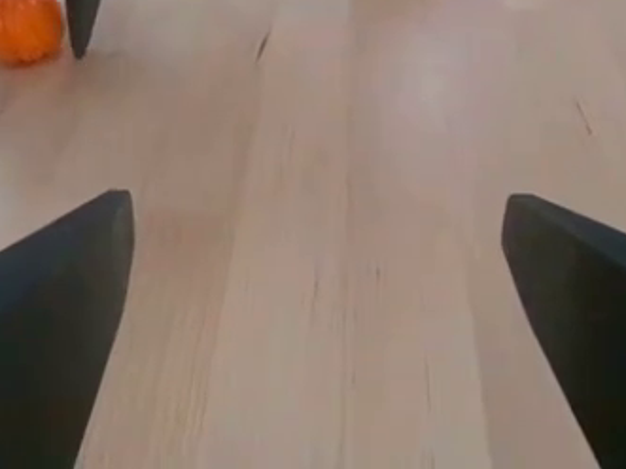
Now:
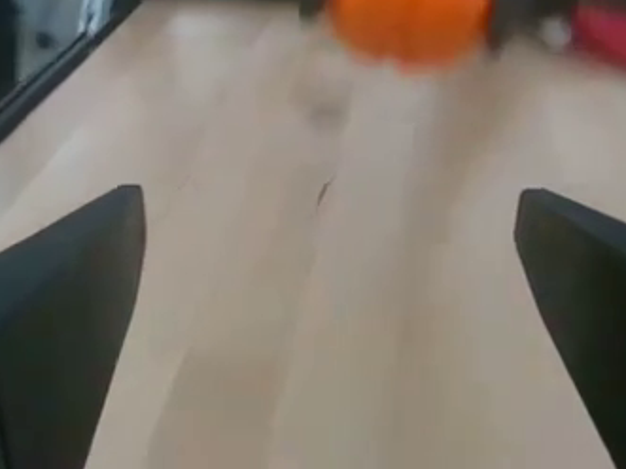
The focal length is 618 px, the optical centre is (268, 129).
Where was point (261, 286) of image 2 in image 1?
[205, 143]
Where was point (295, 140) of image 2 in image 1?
[229, 0]
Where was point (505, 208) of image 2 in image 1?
[448, 39]
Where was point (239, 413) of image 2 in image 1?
[191, 263]
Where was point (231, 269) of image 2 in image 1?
[172, 132]
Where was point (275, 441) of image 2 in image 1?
[230, 284]
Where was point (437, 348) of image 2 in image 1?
[387, 178]
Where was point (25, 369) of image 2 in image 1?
on the gripper
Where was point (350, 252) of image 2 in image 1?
[293, 100]
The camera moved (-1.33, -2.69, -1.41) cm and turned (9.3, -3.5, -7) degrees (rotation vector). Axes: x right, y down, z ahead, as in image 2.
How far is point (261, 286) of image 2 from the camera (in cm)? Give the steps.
Match in image 1: (205, 143)
Lens distortion: small
With the camera's turn undone = (205, 143) rotated by (-9.3, 3.5, 7) degrees = (235, 238)
Disparity in y = 238 - 286 = -48 px
Pixels from centre = 238 - 129 = 109 px
Depth = (focal length * move down - pixels from centre * move ahead) / disparity = (618 * (-2.69) - 109 * (-1.41)) / (-48) = (-1662.42 - (-153.69)) / (-48) = -1508.73 / (-48) = 31.4 cm
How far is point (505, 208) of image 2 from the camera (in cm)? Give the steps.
Match in image 1: (448, 39)
Lens distortion: small
With the camera's turn undone = (448, 39) rotated by (-9.3, 3.5, 7) degrees = (492, 164)
Disparity in y = 164 - 208 = -44 px
Pixels from centre = 164 - 129 = 35 px
Depth = (focal length * move down - pixels from centre * move ahead) / disparity = (618 * (-2.69) - 35 * (-1.41)) / (-44) = (-1662.42 - (-49.35)) / (-44) = -1613.07 / (-44) = 36.7 cm
